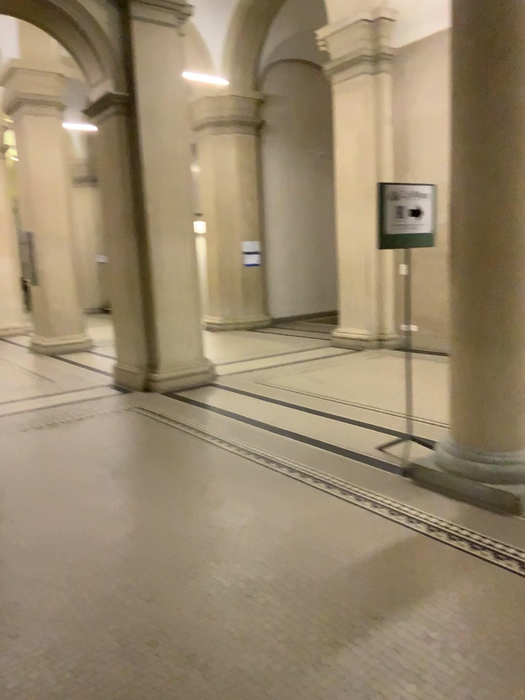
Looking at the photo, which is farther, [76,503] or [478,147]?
[76,503]

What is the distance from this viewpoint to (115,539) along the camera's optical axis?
119 inches

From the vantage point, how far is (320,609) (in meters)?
2.32

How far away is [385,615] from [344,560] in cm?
43

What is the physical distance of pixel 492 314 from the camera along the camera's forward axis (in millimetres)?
3137

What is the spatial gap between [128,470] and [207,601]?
177 cm

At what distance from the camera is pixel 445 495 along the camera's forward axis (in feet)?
11.0

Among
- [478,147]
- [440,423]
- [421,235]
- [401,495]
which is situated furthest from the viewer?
[440,423]

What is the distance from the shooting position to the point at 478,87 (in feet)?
10.1

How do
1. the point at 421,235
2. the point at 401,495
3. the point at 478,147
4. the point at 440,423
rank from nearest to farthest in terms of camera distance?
the point at 478,147
the point at 401,495
the point at 421,235
the point at 440,423

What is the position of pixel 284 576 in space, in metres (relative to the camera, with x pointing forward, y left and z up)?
(2.56, -0.10, -1.03)

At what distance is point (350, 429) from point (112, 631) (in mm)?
2795

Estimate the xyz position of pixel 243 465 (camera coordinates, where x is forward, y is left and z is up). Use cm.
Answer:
(404, 12, -85)

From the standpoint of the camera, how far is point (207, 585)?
253 centimetres

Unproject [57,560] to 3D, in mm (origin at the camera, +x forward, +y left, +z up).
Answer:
(2822, 988, -1058)

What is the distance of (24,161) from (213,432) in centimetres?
253

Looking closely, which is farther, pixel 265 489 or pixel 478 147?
pixel 265 489

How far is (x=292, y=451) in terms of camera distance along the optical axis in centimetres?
428

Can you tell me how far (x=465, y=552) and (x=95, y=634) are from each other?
65.3 inches

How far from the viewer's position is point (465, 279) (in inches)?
135

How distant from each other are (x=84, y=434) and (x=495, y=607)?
3583mm

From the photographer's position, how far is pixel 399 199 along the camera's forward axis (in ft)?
11.9
